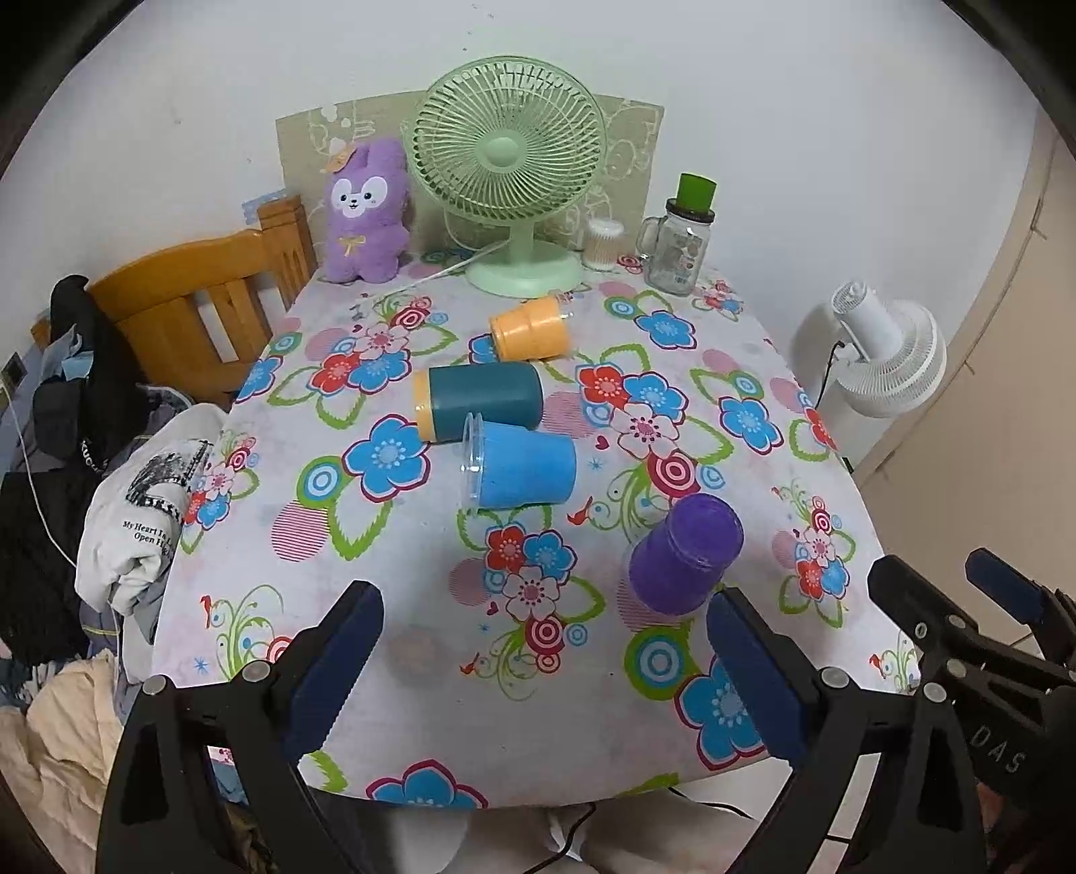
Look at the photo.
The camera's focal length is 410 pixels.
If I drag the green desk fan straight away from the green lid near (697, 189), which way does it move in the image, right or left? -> left
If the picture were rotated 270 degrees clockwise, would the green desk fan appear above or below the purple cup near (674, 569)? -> below
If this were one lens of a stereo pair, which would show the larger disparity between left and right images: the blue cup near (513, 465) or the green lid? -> the blue cup
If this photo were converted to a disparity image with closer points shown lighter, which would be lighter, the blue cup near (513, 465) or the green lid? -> the blue cup
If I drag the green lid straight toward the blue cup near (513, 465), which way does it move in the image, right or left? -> left
